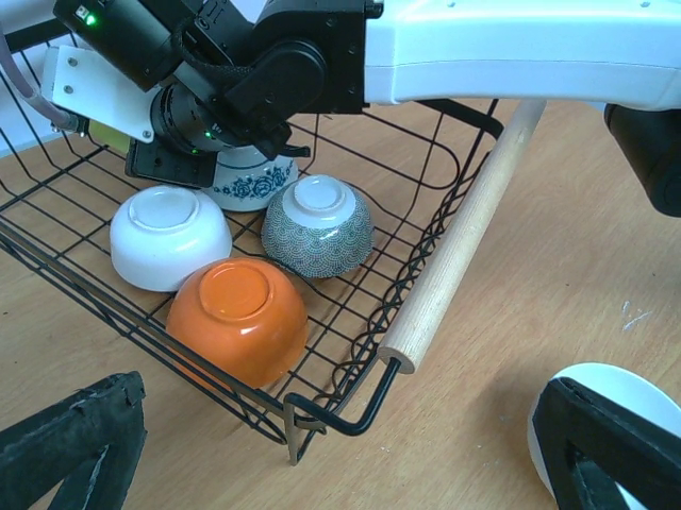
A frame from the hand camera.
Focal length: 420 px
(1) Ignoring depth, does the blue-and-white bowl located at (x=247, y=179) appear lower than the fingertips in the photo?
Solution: No.
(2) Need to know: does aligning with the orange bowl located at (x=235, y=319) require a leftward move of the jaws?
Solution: Yes
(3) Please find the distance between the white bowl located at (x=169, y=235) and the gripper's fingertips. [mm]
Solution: 302 millimetres away.
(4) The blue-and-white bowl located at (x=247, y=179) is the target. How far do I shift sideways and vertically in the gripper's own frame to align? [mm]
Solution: It's 98 millimetres to the left and 47 millimetres down.
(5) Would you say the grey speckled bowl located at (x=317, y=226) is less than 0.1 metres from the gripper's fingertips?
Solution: No
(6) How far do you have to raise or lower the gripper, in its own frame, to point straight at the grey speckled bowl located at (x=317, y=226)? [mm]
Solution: For the arm to point straight at the grey speckled bowl located at (x=317, y=226), its up/down shift in the tool frame is 74 millimetres down.
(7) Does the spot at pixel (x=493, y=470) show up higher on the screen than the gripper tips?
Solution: No.
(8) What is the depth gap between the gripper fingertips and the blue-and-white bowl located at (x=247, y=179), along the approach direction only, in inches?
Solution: Looks like 13.5 inches.
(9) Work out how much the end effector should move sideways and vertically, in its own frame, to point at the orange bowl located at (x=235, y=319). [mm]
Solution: To line the gripper up with the orange bowl located at (x=235, y=319) in its own frame, it should move 77 millimetres to the left and 105 millimetres down.
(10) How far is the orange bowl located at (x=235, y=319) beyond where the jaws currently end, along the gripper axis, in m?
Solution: The orange bowl located at (x=235, y=319): 0.179 metres.
